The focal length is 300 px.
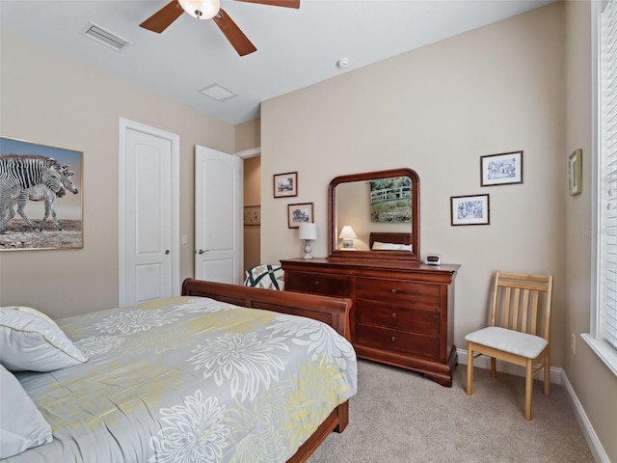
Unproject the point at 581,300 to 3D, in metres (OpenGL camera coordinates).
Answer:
(1.66, -0.42, -1.82)

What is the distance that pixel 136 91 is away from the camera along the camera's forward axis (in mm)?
3436

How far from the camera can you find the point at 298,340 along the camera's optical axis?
135 cm

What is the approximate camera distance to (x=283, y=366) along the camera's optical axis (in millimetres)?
1203

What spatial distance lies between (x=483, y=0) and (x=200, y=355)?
305 cm

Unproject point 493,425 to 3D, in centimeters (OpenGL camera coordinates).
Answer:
(109, -115, -176)

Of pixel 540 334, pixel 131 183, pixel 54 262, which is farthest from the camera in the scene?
pixel 131 183

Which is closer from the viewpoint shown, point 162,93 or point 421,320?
point 421,320

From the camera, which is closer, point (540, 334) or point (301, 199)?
point (540, 334)

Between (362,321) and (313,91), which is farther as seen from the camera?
(313,91)

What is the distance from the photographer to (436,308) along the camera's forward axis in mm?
2262

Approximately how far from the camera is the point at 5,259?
2.52 metres

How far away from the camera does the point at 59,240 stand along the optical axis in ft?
9.21

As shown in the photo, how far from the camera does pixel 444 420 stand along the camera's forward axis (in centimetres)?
182

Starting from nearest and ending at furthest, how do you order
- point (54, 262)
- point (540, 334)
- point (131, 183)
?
point (540, 334) → point (54, 262) → point (131, 183)

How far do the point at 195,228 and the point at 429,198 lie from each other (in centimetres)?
288

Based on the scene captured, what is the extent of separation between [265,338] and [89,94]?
3.25 m

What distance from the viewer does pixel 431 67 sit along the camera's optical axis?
9.09 feet

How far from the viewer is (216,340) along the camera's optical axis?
1322 millimetres

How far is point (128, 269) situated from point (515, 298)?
3.75 meters

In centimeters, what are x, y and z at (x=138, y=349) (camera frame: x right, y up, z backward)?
(-71, -50, -125)

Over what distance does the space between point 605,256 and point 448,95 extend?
179 cm

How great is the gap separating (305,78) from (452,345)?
3.08 metres
